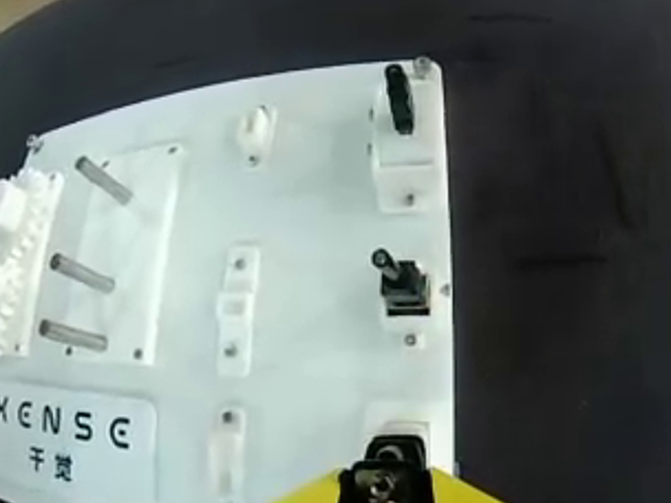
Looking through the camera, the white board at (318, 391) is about 18.7 centimetres away.
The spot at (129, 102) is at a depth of 29.4 centimetres.
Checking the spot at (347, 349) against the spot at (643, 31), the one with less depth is the spot at (347, 349).
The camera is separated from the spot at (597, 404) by 16.4 centimetres.
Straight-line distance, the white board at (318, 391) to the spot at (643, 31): 28.5 centimetres.
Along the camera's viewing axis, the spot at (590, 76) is 22.1 centimetres out.
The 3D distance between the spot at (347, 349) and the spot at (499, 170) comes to 11.0 centimetres.
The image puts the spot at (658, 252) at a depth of 17.9 centimetres.
